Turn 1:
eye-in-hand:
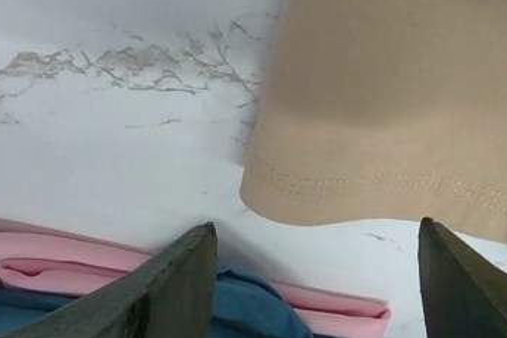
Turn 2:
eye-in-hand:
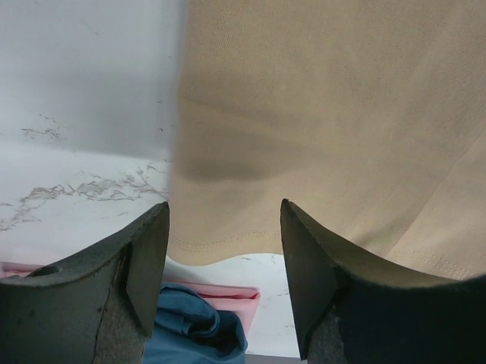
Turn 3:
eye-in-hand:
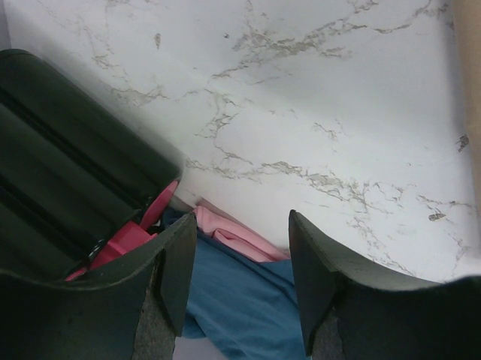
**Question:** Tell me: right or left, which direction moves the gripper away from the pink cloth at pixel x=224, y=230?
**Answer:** right

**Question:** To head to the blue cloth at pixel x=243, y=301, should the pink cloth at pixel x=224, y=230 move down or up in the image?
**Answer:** down

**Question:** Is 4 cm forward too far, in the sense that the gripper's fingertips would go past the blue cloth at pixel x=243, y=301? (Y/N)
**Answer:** Y.

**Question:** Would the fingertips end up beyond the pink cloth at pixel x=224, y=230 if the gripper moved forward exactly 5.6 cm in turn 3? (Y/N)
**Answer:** N.

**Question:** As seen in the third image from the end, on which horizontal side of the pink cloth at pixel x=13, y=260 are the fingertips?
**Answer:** right

